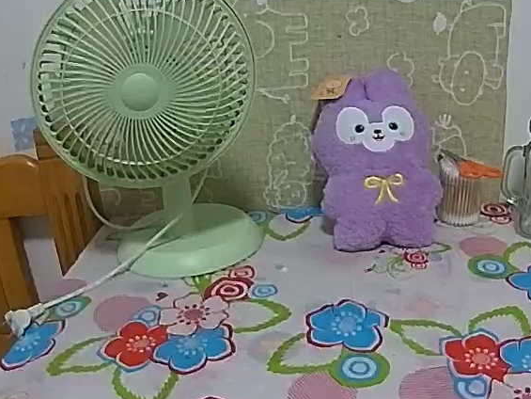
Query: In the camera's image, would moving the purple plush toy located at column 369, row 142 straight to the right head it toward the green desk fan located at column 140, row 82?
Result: no
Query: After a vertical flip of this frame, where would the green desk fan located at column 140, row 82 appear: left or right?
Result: left
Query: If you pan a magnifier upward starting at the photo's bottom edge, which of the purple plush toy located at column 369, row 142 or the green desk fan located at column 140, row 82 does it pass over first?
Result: the purple plush toy
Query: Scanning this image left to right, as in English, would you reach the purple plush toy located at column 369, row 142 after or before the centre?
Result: after
